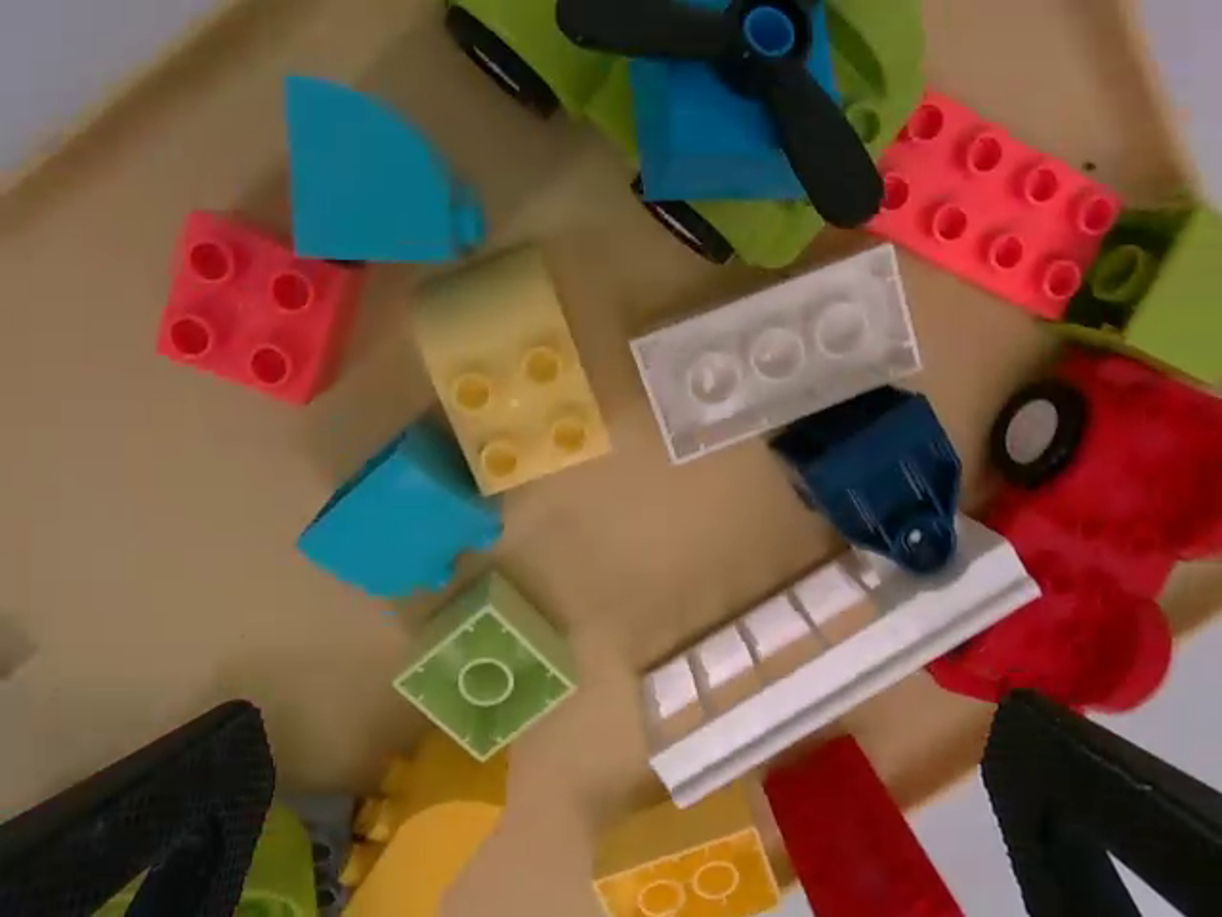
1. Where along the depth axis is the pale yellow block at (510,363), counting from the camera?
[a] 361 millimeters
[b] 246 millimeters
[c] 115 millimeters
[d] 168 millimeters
d
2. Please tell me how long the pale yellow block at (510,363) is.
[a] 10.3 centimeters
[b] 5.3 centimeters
b
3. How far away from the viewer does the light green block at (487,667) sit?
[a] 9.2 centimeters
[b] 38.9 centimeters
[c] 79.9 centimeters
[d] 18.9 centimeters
d
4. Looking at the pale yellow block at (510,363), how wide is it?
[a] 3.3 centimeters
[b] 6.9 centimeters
a
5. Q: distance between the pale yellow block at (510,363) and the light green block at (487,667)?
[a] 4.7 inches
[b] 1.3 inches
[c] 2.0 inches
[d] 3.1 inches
d
